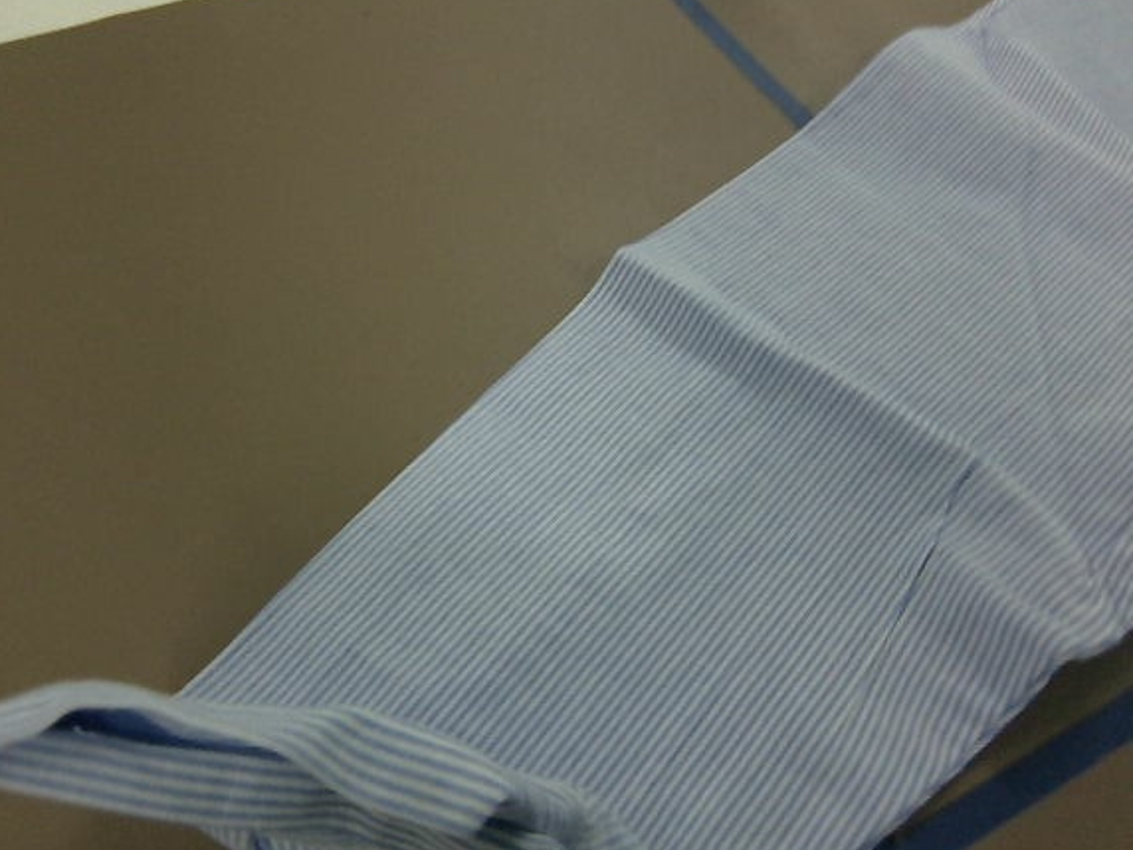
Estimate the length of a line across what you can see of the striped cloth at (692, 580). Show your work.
Real size ~ 16.6 cm
Edges: (530, 354), (878, 839)
Size in the image = sqrt((878 - 530)**2 + (839 - 354)**2) = 597 px
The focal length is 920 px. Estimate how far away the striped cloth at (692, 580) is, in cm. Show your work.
Distance from the camera = focal length * real size / size in the image = 920 * 16.6 / 597 = 25.6 cm
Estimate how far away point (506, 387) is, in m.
0.291
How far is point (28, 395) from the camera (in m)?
0.284
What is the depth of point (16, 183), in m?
0.334
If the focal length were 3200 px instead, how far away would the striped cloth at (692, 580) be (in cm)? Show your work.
Distance from the camera = focal length * real size / size in the image = 3200 * 16.6 / 597 = 89.0 cm
